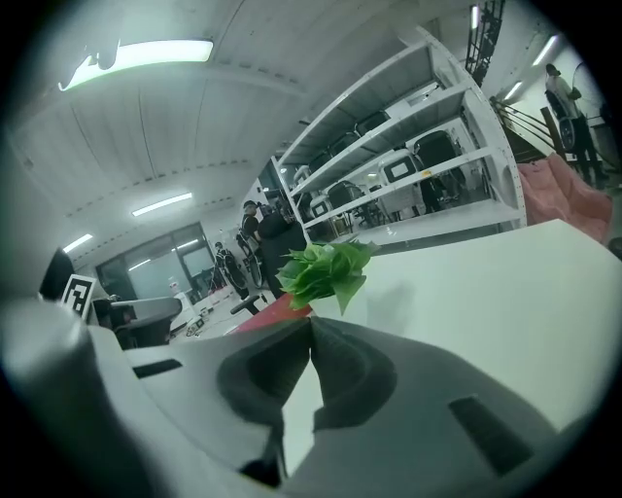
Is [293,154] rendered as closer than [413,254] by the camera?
No

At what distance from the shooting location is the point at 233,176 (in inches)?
123.06

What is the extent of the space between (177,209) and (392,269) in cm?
475.7

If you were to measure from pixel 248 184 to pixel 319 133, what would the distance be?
306.3 cm

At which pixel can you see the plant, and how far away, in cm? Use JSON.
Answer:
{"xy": [329, 271], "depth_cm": 20.9}

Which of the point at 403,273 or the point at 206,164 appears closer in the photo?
the point at 403,273

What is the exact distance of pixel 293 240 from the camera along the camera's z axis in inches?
34.80

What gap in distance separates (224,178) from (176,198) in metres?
1.210

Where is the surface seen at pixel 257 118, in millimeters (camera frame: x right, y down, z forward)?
(-769, -1950, 1789)

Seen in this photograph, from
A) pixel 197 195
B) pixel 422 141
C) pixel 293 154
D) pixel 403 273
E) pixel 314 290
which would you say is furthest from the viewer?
pixel 197 195

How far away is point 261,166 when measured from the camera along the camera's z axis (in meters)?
3.165

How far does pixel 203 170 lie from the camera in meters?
2.397

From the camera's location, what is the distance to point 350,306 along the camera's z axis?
22.1 cm

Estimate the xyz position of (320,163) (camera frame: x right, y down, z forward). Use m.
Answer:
(0.141, -0.838, 1.417)

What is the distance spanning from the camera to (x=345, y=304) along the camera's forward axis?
15.7cm

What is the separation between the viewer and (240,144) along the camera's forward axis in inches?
87.64

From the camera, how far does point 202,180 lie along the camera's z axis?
104.99 inches

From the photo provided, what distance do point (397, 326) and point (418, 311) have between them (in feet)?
0.149
